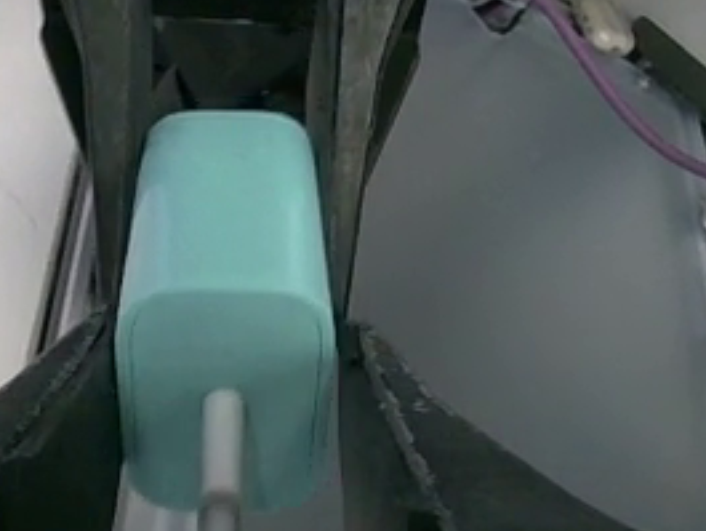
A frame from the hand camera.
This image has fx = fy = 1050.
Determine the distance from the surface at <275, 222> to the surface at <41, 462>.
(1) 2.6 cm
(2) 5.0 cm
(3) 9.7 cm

2

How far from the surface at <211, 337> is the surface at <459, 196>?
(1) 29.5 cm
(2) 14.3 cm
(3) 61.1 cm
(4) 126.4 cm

3

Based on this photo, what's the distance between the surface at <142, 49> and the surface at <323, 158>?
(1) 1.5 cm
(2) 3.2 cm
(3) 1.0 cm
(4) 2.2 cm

2

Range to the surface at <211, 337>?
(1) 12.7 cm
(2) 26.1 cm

1

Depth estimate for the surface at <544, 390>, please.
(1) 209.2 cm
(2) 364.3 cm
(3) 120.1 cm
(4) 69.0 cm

4

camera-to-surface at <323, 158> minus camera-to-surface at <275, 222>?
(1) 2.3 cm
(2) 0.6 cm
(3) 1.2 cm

1

